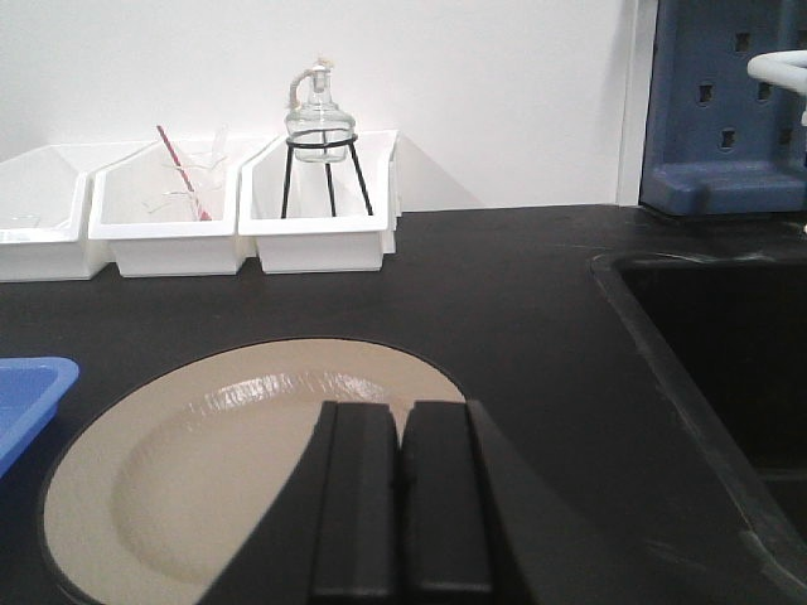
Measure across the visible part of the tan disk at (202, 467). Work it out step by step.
Real size ≈ 21.2 cm
Endpoints: (63, 574), (369, 342)
Apparent size = sqrt((369 - 63)^2 + (574 - 342)^2) = 384 px
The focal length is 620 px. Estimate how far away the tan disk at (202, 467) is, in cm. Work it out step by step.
Depth = focal length * real size / apparent size = 620 * 21.2 / 384 = 34.2 cm
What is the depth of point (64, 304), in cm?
63.1
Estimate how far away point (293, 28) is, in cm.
77.3
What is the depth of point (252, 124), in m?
0.82
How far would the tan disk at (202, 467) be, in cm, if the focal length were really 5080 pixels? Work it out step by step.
Depth = focal length * real size / apparent size = 5080 * 21.2 / 384 = 280.5 cm
